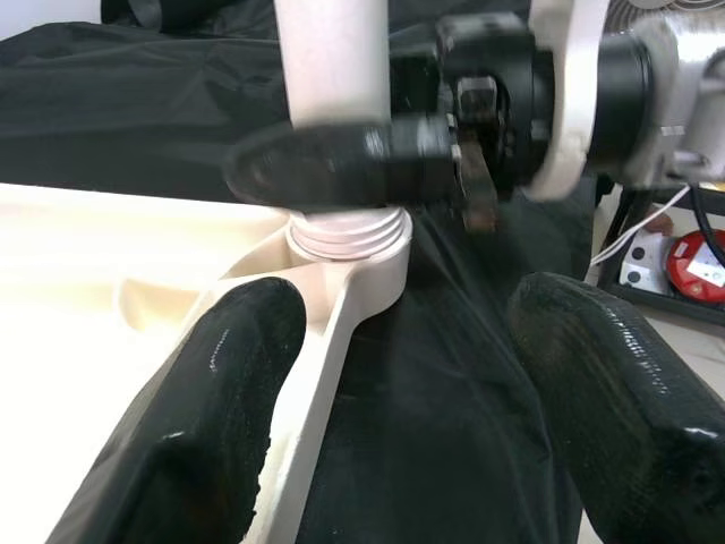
which farther the surface at (x=546, y=222) or the surface at (x=493, y=418) - The surface at (x=546, y=222)
camera range to the surface at (x=305, y=198) - 142 mm
depth of the surface at (x=369, y=145) - 129 mm
the surface at (x=595, y=39) distance from viewpoint - 126 mm
range to the surface at (x=494, y=145) - 142 mm
distance camera to the surface at (x=395, y=363) - 194 mm
Euclidean distance the surface at (x=395, y=363) to the surface at (x=369, y=145) - 99 mm
